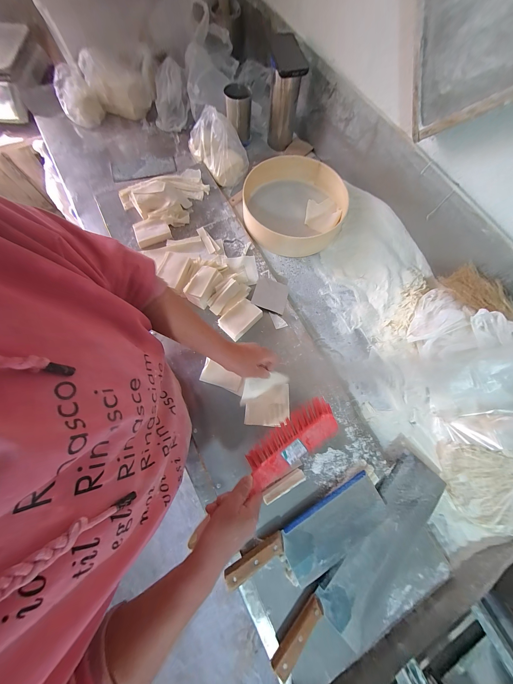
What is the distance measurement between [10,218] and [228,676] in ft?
6.095

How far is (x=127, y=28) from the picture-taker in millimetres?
599

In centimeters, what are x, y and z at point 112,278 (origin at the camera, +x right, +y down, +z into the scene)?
(-18.0, -8.0, 27.9)

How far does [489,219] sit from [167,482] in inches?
30.72

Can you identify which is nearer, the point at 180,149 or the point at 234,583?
the point at 234,583

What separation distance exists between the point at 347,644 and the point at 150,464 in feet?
1.649

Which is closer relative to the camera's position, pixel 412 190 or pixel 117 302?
pixel 117 302

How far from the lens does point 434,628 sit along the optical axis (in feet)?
1.360

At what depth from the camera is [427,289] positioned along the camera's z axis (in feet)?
1.933

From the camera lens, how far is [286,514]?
1.492ft

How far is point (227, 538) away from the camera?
0.972 ft

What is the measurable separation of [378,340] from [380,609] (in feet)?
1.791

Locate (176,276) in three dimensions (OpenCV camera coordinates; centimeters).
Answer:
(-20.1, -16.3, 55.6)

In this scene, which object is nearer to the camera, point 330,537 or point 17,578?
point 17,578

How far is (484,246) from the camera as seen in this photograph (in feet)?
1.604

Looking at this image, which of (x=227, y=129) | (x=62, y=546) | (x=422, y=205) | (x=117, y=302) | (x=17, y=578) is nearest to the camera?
(x=17, y=578)

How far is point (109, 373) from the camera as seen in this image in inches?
8.97

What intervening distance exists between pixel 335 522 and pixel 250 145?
3.658 feet

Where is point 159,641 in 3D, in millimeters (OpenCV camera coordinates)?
(-111, 343, 256)

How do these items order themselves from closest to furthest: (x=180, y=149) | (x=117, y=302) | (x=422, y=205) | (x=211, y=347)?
1. (x=117, y=302)
2. (x=211, y=347)
3. (x=422, y=205)
4. (x=180, y=149)

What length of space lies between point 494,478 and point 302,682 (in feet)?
1.729

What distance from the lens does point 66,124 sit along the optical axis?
2.341 feet

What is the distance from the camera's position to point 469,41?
0.357 meters
